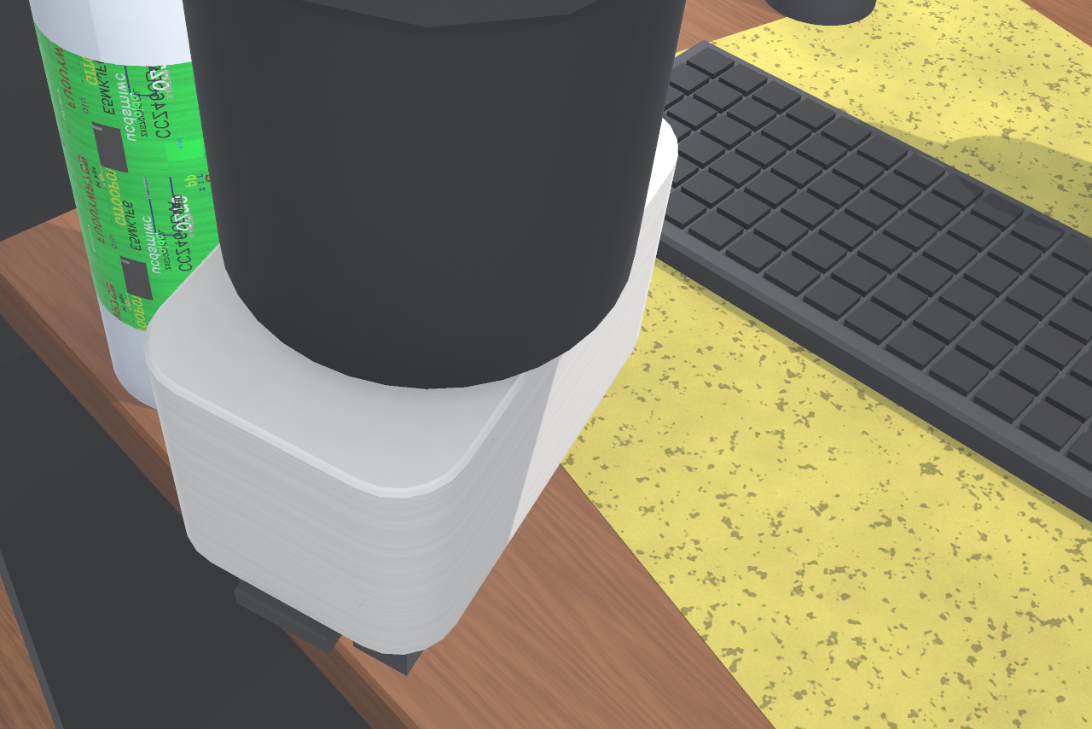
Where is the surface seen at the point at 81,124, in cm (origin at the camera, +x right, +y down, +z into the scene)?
(-14.1, -7.3, 44.1)

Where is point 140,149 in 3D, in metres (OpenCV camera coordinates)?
(-0.123, -0.065, 0.440)

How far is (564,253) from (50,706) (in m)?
0.830

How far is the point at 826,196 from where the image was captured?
60.7 cm

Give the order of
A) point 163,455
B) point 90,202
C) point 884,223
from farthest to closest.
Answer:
point 884,223 > point 163,455 > point 90,202

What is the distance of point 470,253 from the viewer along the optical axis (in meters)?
0.202

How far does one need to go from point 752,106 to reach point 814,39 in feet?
0.313

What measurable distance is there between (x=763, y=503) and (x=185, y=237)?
0.710 ft

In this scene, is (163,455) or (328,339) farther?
(163,455)

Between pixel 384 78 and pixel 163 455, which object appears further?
pixel 163 455

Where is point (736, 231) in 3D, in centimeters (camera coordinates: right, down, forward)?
(7.7, -5.4, 58.7)

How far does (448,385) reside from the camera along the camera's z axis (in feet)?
0.745

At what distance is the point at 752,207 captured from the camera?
1.966 feet

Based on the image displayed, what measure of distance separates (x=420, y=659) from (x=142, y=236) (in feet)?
0.531

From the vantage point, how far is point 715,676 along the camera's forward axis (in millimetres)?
459

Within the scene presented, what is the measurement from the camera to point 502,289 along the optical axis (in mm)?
211

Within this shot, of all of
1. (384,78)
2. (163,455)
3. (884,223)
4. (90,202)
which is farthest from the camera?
(884,223)

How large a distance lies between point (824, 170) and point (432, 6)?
0.481 m

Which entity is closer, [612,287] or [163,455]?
[612,287]

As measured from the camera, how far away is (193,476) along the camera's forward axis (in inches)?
9.75

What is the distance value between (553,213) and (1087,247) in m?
0.449

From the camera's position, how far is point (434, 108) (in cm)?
17.9

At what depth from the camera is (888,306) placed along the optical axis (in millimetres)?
561
